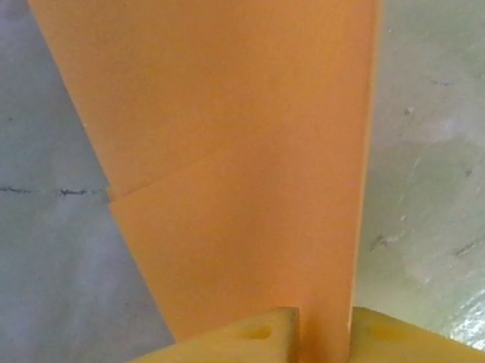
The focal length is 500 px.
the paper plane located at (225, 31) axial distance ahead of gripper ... 3.1 cm
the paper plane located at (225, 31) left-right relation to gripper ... left
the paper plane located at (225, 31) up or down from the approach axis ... up
